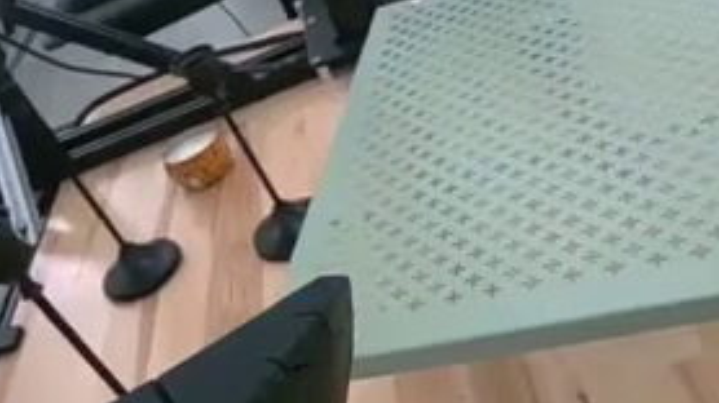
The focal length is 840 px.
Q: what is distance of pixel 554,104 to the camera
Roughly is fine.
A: roughly 0.41 m
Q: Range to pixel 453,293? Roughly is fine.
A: roughly 0.33 m
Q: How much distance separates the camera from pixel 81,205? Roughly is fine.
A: roughly 0.88 m
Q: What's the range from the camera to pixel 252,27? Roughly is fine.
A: roughly 1.08 m
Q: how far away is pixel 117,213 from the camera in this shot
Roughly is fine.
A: roughly 0.84 m
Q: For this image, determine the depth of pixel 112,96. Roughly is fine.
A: roughly 1.06 m
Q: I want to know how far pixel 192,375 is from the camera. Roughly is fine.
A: roughly 0.08 m
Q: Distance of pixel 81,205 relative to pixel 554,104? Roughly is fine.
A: roughly 0.60 m
